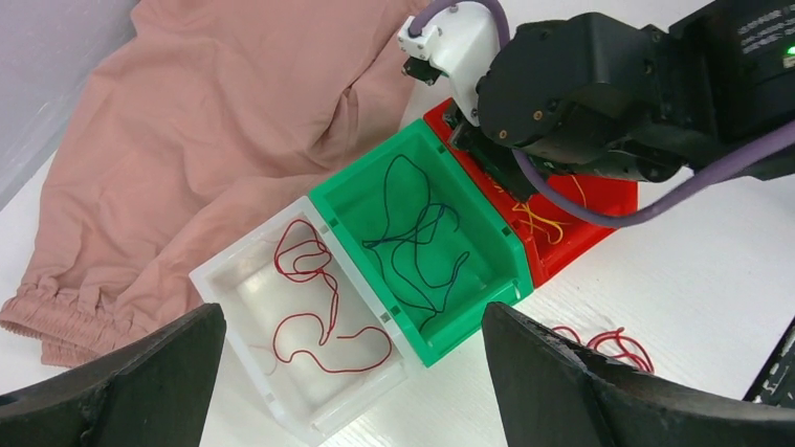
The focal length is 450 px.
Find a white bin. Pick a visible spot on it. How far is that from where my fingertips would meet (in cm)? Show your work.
Where the fingertips would meet: at (352, 309), depth ~ 14.9 cm
White bin: at (315, 400), depth ~ 42.5 cm
Ahead = object depth - fingertip depth = 42.5 - 14.9 = 27.6 cm
Right of the fingertips ~ -3.8 cm
Down from the fingertips ~ 12.0 cm
Total distance = sqrt(ahead**2 + right**2 + down**2) = sqrt(27.6**2 + (-3.8)**2 + 12.0**2) = 30.3 cm
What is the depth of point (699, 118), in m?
0.212
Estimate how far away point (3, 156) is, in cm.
48.0
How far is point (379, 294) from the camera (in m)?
0.367
